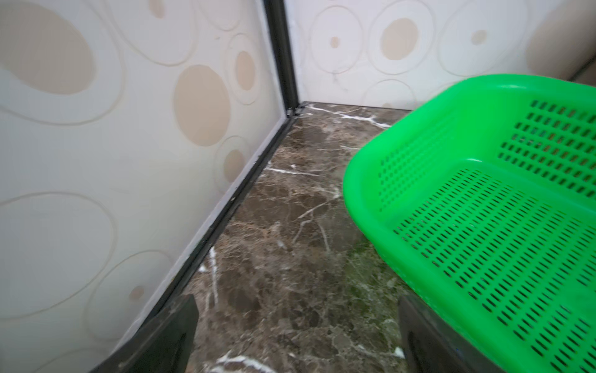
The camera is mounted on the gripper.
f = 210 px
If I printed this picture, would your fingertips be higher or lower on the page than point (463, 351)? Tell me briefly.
The fingertips are higher in the picture.
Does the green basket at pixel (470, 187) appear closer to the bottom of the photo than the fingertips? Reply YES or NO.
NO.
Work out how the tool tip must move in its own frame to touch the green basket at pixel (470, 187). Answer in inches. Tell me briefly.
The gripper should go 8.6in right, 1.2in down and 6.6in forward.
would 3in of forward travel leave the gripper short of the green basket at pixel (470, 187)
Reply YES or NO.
YES.
